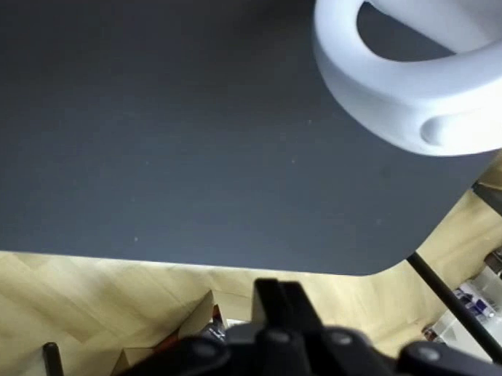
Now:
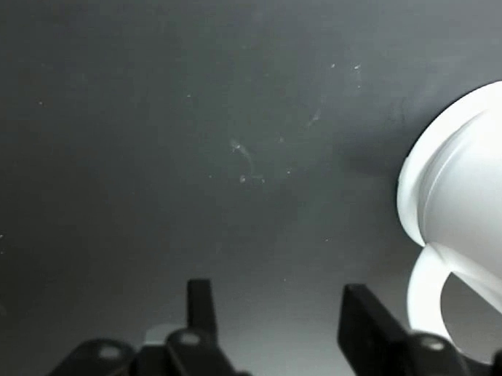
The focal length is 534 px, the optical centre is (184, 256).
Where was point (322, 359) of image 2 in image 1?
[190, 146]
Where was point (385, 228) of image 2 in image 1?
out of view
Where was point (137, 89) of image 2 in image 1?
out of view
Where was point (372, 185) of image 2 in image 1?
out of view
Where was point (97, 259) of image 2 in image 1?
out of view
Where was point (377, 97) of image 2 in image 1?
out of view
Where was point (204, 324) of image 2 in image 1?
on the gripper
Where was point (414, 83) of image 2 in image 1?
out of view
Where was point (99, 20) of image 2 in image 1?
out of view
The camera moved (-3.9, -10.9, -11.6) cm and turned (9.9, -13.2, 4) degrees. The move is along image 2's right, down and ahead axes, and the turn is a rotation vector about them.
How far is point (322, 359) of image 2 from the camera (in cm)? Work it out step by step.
In image 1: (190, 146)
Lens distortion: small
With the camera's turn undone = (190, 146) rotated by (-9.9, 13.2, -4) degrees = (310, 234)
Shift in y = 234 - 359 = -125 px
Pixels from centre = 234 - 256 = -22 px
Depth = (focal length * move down - pixels from centre * move ahead) / shift = (534 * (-10.9) - (-22) * (-11.6)) / (-125) = (-5820.6 - 255.2) / (-125) = -6075.8 / (-125) = 48.6 cm
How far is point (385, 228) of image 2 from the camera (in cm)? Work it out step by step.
In image 1: out of view, so can't triangulate
Depth ~ 41.5 cm
